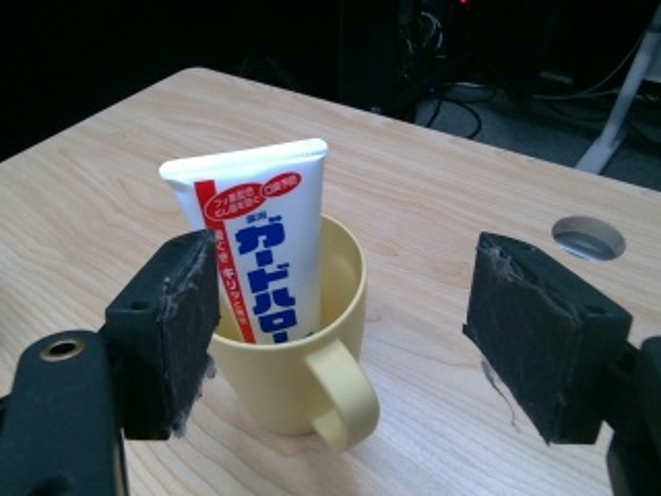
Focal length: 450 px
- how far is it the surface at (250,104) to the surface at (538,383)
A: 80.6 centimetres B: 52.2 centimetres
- B
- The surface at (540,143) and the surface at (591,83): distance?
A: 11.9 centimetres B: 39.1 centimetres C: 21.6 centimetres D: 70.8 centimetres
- B
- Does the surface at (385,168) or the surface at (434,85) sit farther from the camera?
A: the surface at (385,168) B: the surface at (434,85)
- B
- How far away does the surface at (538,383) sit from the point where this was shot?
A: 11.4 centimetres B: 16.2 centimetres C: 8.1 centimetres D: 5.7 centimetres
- C
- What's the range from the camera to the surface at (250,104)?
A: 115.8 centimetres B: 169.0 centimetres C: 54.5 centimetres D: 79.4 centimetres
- C
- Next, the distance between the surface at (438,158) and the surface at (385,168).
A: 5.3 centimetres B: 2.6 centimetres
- A
